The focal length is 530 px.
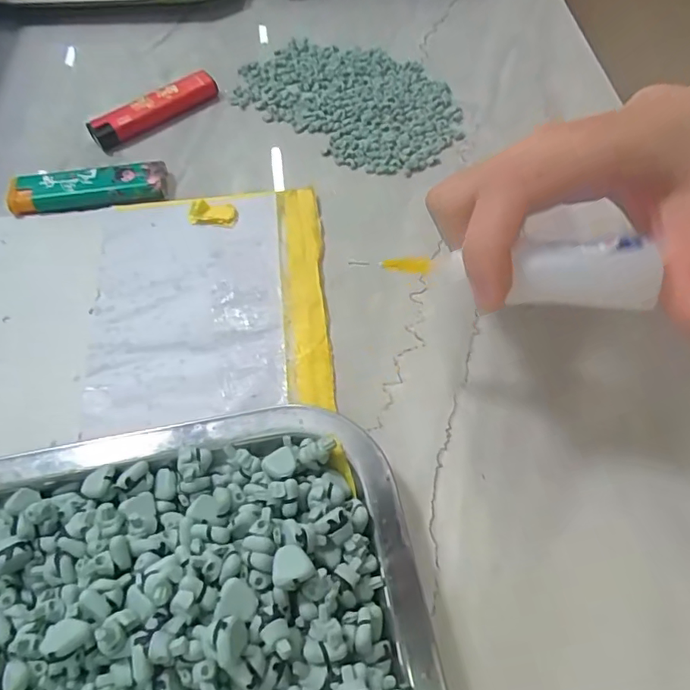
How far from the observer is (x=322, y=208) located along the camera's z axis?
28.7cm

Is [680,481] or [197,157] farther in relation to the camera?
[197,157]

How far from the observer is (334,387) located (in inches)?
9.32

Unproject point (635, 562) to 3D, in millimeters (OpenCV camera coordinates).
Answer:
(111, 83, 203)

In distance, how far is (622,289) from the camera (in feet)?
0.558

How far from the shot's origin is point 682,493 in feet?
0.698

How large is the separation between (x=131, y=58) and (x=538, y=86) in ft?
0.896

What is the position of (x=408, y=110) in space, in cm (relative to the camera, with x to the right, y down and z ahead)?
(3.8, -14.2, 32.2)

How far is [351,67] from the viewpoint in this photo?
342 mm

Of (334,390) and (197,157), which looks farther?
(197,157)

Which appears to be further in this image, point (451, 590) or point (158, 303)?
point (158, 303)

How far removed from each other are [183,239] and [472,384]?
16.1 centimetres

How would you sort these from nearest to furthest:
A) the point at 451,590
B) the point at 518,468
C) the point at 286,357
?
the point at 451,590, the point at 518,468, the point at 286,357

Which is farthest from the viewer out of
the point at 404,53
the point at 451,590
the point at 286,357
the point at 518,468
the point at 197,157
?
the point at 404,53

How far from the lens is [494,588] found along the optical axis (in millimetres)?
199

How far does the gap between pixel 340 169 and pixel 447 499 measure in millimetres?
189

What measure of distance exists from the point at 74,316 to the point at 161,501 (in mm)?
110

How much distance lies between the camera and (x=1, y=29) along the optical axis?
37.8cm

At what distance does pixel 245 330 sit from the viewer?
0.813 feet

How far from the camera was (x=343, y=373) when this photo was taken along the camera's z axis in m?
0.241

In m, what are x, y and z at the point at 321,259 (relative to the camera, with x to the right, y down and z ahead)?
(-0.012, -0.043, 0.267)

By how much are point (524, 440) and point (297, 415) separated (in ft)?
0.314

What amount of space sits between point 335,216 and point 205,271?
0.246 feet
